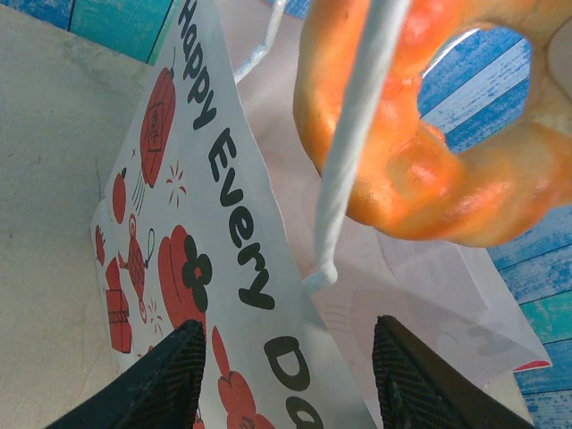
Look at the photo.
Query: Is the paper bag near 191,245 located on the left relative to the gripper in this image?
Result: Yes
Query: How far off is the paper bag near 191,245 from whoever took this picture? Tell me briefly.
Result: The camera sees the paper bag near 191,245 at a depth of 15.1 cm.
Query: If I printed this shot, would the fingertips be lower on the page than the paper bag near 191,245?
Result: Yes.
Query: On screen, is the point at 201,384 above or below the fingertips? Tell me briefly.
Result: The point at 201,384 appears below the fingertips in the picture.
